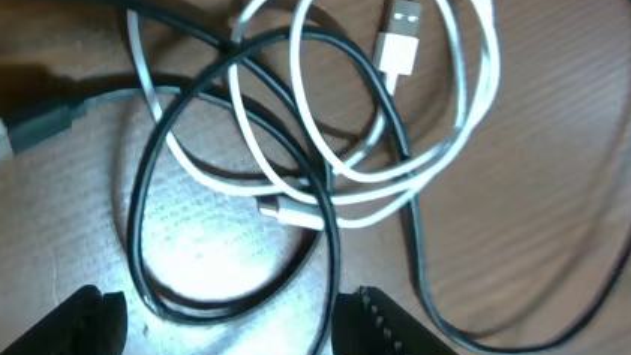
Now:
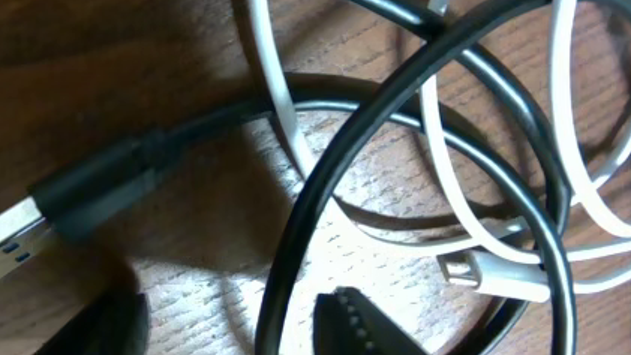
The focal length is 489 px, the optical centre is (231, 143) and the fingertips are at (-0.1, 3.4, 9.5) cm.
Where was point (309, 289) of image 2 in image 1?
[171, 217]
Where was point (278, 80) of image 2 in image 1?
[144, 71]
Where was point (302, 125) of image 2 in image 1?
[160, 100]
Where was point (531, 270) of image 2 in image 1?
[313, 208]
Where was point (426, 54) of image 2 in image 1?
[219, 62]
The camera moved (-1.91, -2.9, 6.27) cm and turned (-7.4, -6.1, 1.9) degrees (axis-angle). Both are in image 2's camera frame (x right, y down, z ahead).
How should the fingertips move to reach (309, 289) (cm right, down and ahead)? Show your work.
Same point in image 1: (171, 217)
Lens distortion: small
Corrected for the turn = (171, 217) rotated by (7.4, 6.1, -1.9) degrees = (225, 154)
Parallax in y = 154 - 289 = -135 px
Pixels from centre = 154 - 143 = 11 px
Depth = (focal length × move down - pixels from centre × move ahead) / parallax = (489 × (-2.9) - 11 × 6.27) / (-135) = (-1418.1 - 68.97) / (-135) = -1487.07 / (-135) = 11.0 cm
Right of the camera = (x - centre x) × depth / focal length = (309 - 231) × 11.0 / 489 = 1.8 cm
Down from the camera = (y - centre y) × depth / focal length = (289 - 143) × 11.0 / 489 = 3.3 cm
From the fingertips = (right, down, depth) - fingertips = (1.8, 3.3, 11.0) - (-0.1, 3.4, 9.5) = (1.9, -0.1, 1.5) cm
Would closing now pinch that exact spot? maybe
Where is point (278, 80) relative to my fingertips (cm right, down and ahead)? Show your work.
Same point in image 1: (144, 71)
Lens distortion: small
Corrected for the turn = (144, 71) rotated by (7.4, 6.1, -1.9) degrees = (192, 8)
Parallax in x = 192 - 278 = -86 px
Pixels from centre = 192 - 231 = -39 px
Depth = (focal length × move right - pixels from centre × move ahead) / parallax = (489 × (-1.91) - (-39) × 6.27) / (-86) = (-933.99 - (-244.53)) / (-86) = -689.46 / (-86) = 8.0 cm
Right of the camera = (x - centre x) × depth / focal length = (278 - 231) × 8.0 / 489 = 0.8 cm
Down from the camera = (y - centre y) × depth / focal length = (80 - 143) × 8.0 / 489 = -1.0 cm
From the fingertips = (right, down, depth) - fingertips = (0.8, -1.0, 8.0) - (-0.1, 3.4, 9.5) = (0.9, -4.4, -1.5) cm
Would closing now pinch that exact spot? no
